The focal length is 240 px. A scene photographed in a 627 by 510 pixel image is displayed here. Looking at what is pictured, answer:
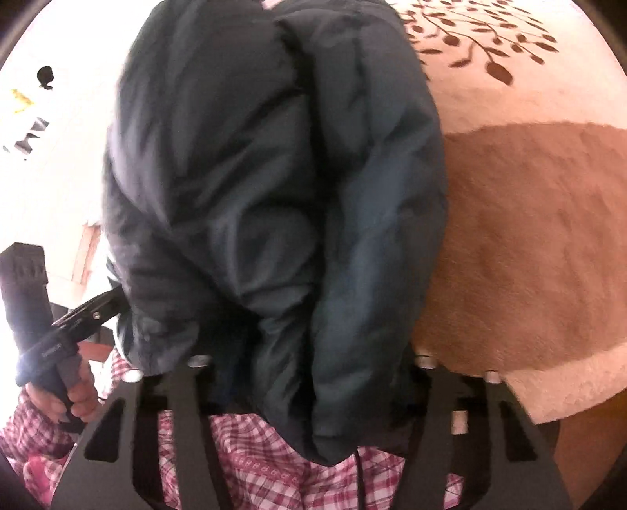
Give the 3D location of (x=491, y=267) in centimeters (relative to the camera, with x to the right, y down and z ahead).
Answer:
(8.8, 0.4, 9.4)

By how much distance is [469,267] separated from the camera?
0.100m

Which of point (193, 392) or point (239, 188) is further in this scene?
point (239, 188)

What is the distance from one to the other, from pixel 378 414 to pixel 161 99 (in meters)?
0.142

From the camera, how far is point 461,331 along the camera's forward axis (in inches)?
3.76

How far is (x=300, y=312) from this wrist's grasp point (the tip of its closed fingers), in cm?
4.1

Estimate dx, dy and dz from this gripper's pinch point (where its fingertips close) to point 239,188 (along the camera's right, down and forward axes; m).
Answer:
(-0.026, -0.061, -0.050)

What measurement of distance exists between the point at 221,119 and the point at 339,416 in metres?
0.111

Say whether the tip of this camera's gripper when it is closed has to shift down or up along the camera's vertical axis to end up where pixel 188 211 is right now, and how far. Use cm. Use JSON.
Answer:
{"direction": "up", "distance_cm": 5.4}

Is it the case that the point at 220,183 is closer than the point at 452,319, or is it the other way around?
the point at 220,183

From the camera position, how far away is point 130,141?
0.069 m

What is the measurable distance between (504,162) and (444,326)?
99 mm

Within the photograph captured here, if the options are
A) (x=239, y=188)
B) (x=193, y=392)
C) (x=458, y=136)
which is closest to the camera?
(x=193, y=392)

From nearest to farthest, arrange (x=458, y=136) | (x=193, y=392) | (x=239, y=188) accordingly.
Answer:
(x=193, y=392)
(x=239, y=188)
(x=458, y=136)

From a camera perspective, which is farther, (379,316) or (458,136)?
(458,136)

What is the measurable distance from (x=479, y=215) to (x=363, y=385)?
9.9 centimetres

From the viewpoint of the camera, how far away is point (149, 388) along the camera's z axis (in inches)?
2.36

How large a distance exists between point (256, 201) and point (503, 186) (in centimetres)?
12.6

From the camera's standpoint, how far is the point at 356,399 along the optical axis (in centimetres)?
7.2

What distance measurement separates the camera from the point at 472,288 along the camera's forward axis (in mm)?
97

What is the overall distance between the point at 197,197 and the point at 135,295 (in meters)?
0.067

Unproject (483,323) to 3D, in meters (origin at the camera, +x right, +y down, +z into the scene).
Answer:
(0.081, 0.030, 0.090)

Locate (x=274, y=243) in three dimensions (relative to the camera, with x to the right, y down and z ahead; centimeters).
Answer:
(-1.3, -0.6, 8.5)

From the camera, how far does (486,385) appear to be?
0.057 m

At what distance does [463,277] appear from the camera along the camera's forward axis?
0.330 feet

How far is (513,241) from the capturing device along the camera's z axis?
0.089 metres

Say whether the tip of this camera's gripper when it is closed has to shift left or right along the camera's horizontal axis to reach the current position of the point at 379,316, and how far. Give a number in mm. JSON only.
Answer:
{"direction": "right", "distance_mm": 19}
